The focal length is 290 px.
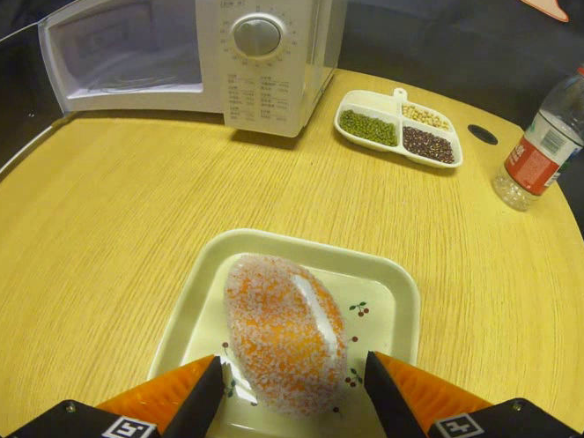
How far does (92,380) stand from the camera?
4.92 inches

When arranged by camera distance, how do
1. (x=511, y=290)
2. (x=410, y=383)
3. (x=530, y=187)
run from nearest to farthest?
(x=410, y=383) < (x=511, y=290) < (x=530, y=187)

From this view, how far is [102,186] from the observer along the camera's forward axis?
0.790 ft

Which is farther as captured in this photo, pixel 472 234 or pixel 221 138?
pixel 221 138

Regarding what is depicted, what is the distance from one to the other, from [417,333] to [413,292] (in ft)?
0.11

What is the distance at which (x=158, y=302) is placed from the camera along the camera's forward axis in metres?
0.17

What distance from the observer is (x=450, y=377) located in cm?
14.3

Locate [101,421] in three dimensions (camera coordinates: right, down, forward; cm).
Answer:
(-6.6, 7.5, 5.3)

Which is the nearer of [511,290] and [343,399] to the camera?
[343,399]

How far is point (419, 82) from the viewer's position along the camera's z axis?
17.42 inches

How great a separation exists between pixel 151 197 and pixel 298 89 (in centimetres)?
17.2

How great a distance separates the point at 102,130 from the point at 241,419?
40.5cm

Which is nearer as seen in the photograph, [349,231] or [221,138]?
[349,231]

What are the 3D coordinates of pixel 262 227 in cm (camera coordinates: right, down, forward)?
(-2.3, 0.8, 21.9)

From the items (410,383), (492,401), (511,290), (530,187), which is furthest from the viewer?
(530,187)

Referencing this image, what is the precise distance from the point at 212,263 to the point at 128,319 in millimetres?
78

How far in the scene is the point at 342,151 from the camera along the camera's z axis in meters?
0.29

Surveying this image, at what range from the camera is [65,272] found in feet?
0.58

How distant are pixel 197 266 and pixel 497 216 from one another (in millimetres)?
299

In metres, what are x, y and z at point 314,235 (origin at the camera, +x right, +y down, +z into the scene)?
(0.017, 0.015, 0.217)

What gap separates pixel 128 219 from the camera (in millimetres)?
216

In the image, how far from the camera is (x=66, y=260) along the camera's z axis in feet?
0.60

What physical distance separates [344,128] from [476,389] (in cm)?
31.8
